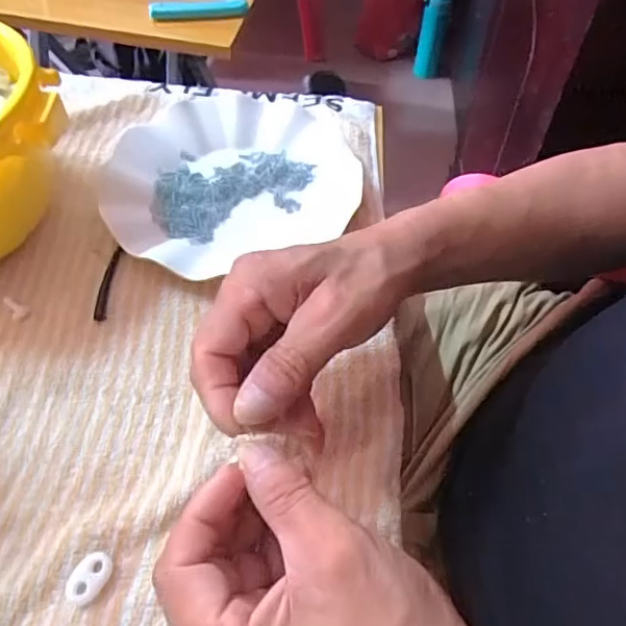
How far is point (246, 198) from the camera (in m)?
0.424
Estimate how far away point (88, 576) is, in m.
0.269
